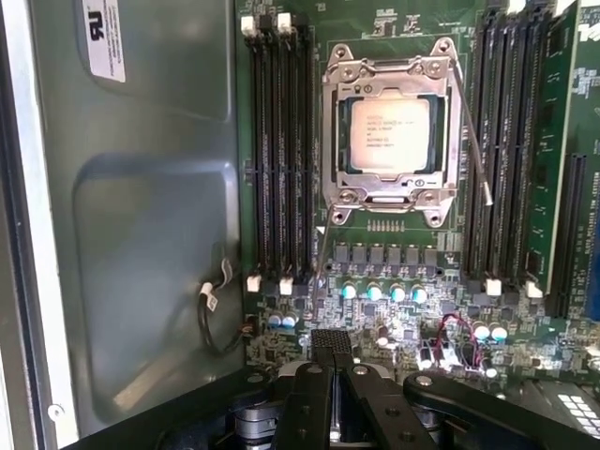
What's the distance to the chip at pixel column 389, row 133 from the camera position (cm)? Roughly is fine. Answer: ~20 cm
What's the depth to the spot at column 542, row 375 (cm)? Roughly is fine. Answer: ~22 cm
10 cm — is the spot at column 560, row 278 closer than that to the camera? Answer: no
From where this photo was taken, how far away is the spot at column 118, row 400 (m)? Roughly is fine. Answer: ~0.13 m
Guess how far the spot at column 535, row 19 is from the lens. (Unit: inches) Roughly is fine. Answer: ~7 in
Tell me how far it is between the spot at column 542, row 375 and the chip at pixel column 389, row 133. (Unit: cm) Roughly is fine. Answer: ~17 cm
